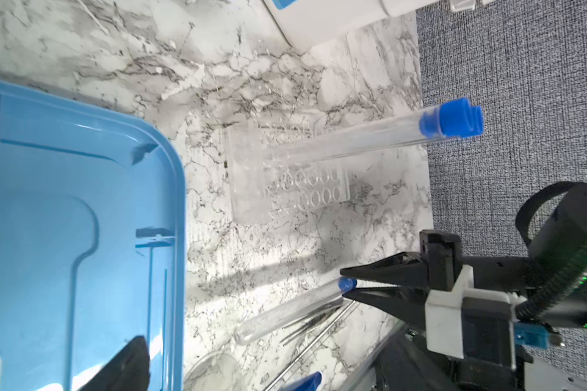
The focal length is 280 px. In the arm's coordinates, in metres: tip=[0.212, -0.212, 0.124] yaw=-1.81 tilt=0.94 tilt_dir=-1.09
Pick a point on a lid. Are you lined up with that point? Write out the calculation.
Lid: at (18, 194)
Where the gripper would land if lowered straight down: (130, 294)
Error right in the picture: about -0.054 m
Error up in the picture: about 0.054 m
Picture right, in the arm's axes = (cos(yaw), sin(yaw)) = (cos(-1.81), sin(-1.81)) = (-0.237, -0.972)
Picture up, in the arm's axes = (-sin(yaw), cos(yaw)) = (0.972, -0.237)
Move = error right * picture right + error up * picture up = -0.054 * (-0.237, -0.972) + 0.054 * (0.972, -0.237) = (0.065, 0.040) m
New position = tip + move = (0.212, -0.212) + (0.065, 0.040) = (0.277, -0.172) m
Distance to move = sqrt(0.065^2 + 0.040^2) = 0.076 m
Lined up (within 0.02 m)? 0.076 >= 0.02, so no
